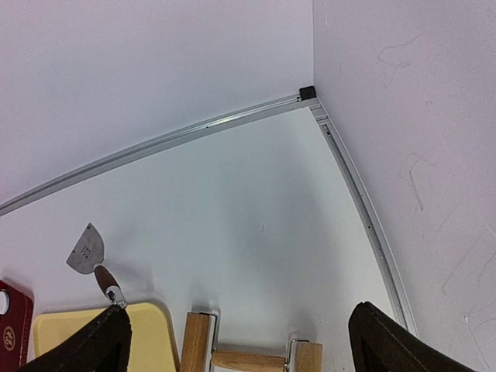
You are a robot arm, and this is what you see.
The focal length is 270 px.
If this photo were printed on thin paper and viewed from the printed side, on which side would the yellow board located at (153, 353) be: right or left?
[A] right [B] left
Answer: [B] left
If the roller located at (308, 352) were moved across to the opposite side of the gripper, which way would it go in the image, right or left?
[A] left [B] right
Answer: [A] left
